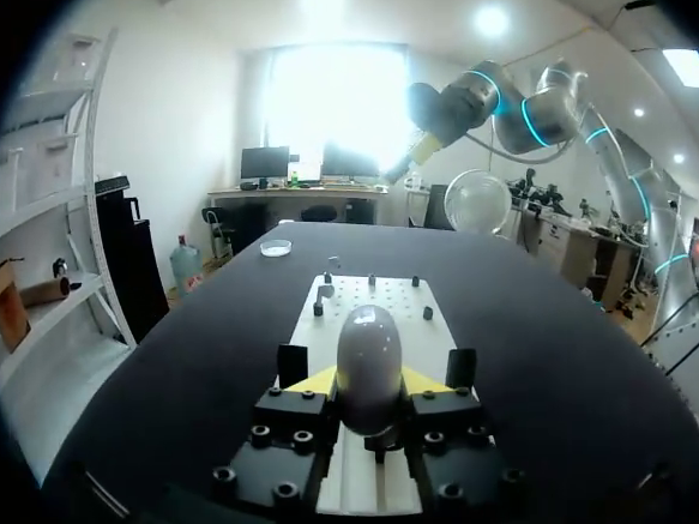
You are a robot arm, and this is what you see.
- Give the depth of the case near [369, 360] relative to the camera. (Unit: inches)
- 3.2 inches
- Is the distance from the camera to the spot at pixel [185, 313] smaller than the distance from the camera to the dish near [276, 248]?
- yes
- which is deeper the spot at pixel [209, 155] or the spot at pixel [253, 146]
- the spot at pixel [253, 146]
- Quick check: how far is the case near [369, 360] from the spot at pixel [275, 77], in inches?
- 133.3 inches
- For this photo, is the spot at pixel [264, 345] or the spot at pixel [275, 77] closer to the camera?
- the spot at pixel [264, 345]
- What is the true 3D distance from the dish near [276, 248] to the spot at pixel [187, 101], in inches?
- 88.4 inches
